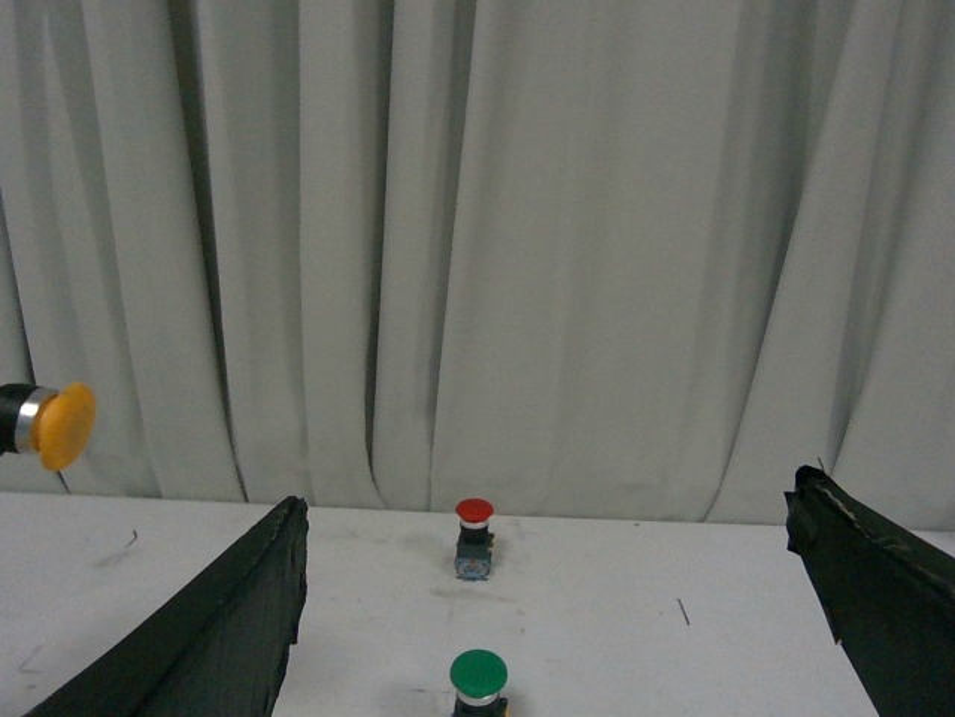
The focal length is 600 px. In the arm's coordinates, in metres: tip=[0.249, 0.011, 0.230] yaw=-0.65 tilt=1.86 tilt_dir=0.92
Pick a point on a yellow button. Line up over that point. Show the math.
Yellow button: at (61, 432)
Where the gripper would land: below the image
Gap right in the image ≈ -0.220 m
Gap up in the image ≈ 0.195 m
Image right, in the arm's axes = (cos(yaw), sin(yaw)) = (cos(-0.65), sin(-0.65)) = (0.796, -0.605)
Image up, in the arm's axes = (-sin(yaw), cos(yaw)) = (0.605, 0.796)
Move = gap right · image right + gap up · image up = -0.220 · (0.796, -0.605) + 0.195 · (0.605, 0.796) = (-0.057, 0.288) m
Target = tip + move = (0.249, 0.011) + (-0.057, 0.288) = (0.192, 0.299) m
Length of the move = √((-0.057)² + 0.288²) = 0.294 m
Lined up to begin with (within 0.02 m)? 0.294 ≥ 0.02, so no
